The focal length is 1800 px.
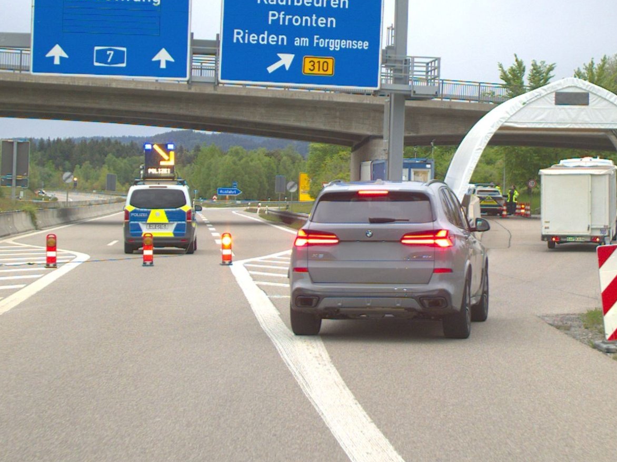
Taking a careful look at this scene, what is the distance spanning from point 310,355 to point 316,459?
7150 mm

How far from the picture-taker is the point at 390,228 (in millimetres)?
18831

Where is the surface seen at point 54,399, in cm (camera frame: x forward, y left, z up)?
(1374, 194, -128)

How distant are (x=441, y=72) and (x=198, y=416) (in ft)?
168

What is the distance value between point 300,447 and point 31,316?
12.4 metres

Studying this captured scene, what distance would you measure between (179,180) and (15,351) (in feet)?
105

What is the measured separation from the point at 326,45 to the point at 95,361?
144 ft

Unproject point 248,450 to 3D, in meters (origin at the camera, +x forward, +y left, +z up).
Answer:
(11.14, 0.37, -1.35)

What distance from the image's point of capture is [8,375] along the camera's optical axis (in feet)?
51.0

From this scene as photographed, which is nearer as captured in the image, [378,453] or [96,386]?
[378,453]

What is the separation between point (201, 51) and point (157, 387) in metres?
45.7

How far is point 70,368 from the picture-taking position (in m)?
16.2

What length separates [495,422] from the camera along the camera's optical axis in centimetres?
1257

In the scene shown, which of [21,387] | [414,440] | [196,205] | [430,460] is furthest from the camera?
[196,205]

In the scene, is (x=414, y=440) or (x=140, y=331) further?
(x=140, y=331)

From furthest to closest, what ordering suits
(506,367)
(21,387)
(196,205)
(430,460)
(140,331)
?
(196,205)
(140,331)
(506,367)
(21,387)
(430,460)

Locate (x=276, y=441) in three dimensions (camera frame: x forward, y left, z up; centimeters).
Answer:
(1148, 20, -133)

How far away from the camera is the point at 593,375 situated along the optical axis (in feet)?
53.2

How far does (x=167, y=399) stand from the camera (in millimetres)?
13999

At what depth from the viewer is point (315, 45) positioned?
6004 centimetres

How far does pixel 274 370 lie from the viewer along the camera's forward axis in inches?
645

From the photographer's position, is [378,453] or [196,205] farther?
[196,205]

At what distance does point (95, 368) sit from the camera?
53.4ft
